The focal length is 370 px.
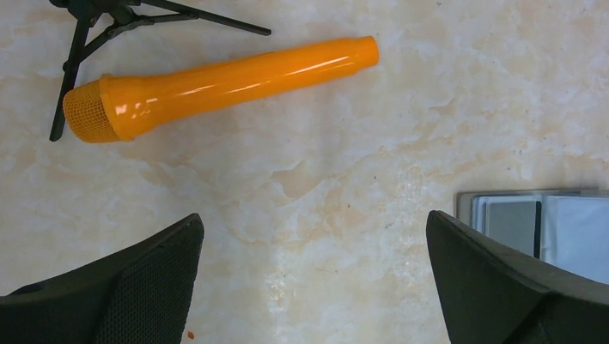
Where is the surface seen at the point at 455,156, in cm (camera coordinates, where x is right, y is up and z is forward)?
(13.7, 1.4, 33.2)

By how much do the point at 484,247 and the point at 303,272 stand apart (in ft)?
0.774

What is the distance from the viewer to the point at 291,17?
0.311m

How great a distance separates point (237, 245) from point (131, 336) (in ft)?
0.740

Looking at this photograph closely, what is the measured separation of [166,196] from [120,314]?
9.13 inches

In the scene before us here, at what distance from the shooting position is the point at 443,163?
0.331 m

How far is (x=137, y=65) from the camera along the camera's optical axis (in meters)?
0.300

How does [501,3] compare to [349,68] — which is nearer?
[349,68]

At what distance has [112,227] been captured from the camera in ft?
0.992

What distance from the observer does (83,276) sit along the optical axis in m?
0.087

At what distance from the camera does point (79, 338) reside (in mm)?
71

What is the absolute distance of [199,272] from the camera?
0.312 meters

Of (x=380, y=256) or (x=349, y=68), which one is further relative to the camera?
(x=380, y=256)

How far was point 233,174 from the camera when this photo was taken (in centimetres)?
31.1

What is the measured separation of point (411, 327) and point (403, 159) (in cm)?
15.4

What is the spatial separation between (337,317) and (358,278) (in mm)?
40

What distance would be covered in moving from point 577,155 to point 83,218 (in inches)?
17.52

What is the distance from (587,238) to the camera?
31.3 centimetres

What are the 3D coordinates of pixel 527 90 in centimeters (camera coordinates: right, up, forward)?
(20.9, 7.6, 33.7)

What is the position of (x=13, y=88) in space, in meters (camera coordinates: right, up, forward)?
(-0.224, 0.064, 0.291)
